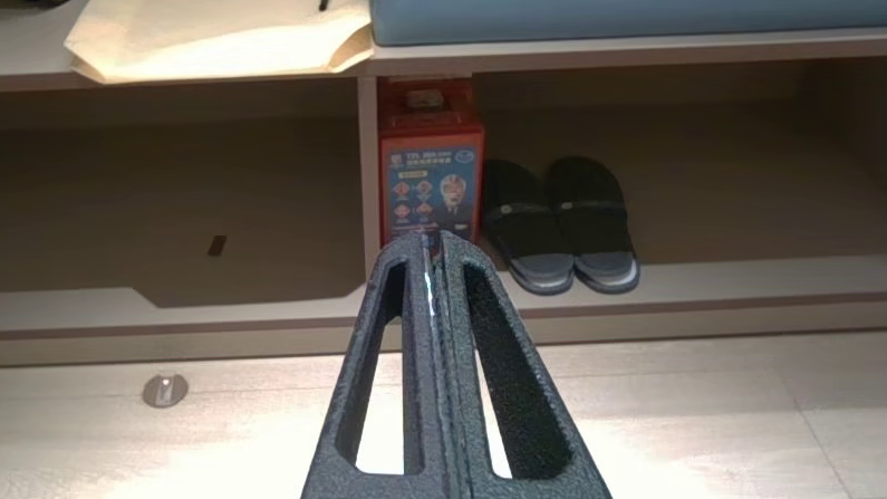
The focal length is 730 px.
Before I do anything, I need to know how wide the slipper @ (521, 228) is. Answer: 9.5 cm
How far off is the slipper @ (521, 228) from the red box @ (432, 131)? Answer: 20.3 cm
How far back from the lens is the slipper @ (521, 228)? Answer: 100.2 cm
